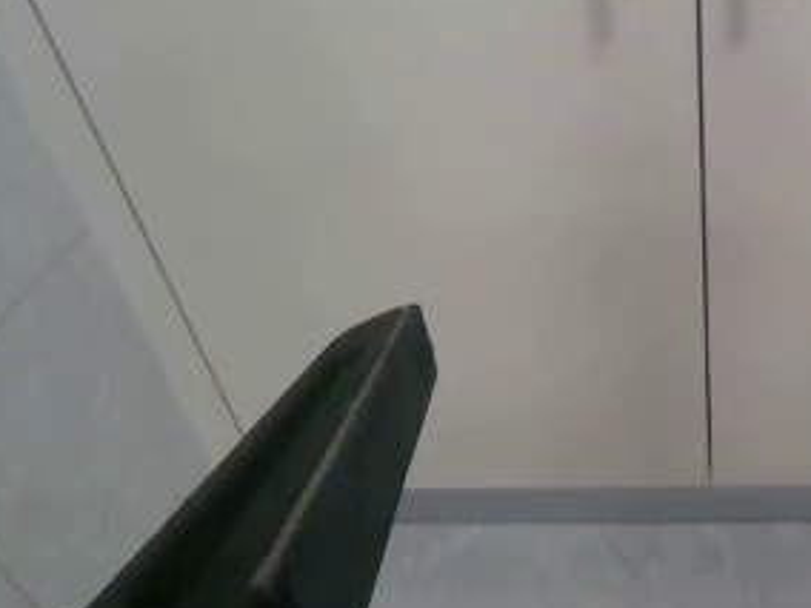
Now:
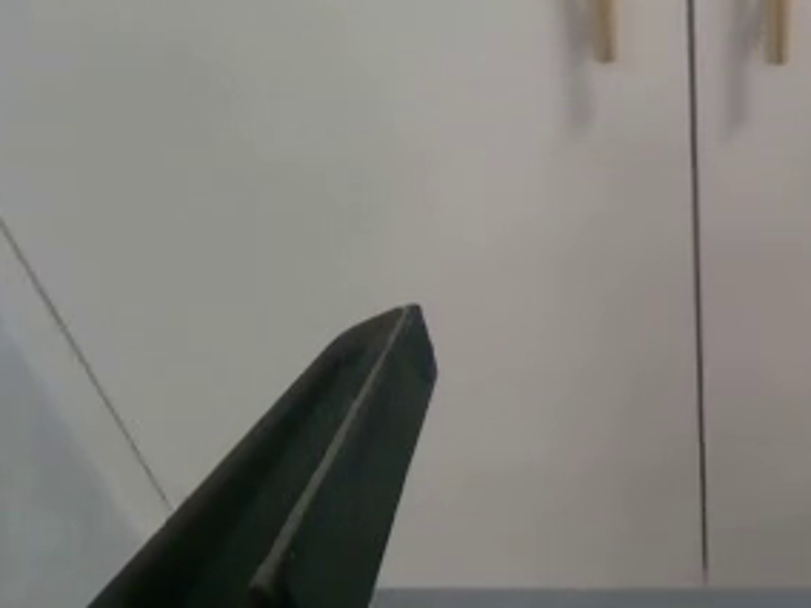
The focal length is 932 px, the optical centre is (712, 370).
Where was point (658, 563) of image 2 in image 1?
[666, 461]
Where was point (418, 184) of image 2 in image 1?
[462, 95]
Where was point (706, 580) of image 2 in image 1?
[710, 479]
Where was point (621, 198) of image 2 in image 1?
[636, 107]
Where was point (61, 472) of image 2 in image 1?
[137, 367]
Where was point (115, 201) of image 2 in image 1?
[199, 112]
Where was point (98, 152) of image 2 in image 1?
[187, 67]
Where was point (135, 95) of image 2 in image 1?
[222, 15]
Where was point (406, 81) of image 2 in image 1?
[455, 1]
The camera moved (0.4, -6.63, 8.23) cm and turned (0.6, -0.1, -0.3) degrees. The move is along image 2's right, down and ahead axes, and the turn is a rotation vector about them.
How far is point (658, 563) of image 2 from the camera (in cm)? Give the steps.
In image 1: (666, 461)
Lens distortion: small
Corrected for the turn = (666, 461) rotated by (-0.6, 0.1, 0.3) degrees = (667, 471)
Disparity in y = 471 - 563 = -92 px
Pixels from centre = 471 - 370 = 101 px
Depth = (focal length * move down - pixels from centre * move ahead) / disparity = (932 * (-6.63) - 101 * 8.23) / (-92) = (-6179.16 - 831.23) / (-92) = -7010.39 / (-92) = 76.2 cm
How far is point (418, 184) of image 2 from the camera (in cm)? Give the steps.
In image 1: (462, 95)
Lens distortion: small
Corrected for the turn = (462, 95) rotated by (-0.6, 0.1, 0.3) degrees = (466, 104)
Disparity in y = 104 - 184 = -80 px
Pixels from centre = 104 - 370 = -266 px
Depth = (focal length * move down - pixels from centre * move ahead) / disparity = (932 * (-6.63) - (-266) * 8.23) / (-80) = (-6179.16 - (-2189.18)) / (-80) = -3989.98 / (-80) = 49.9 cm
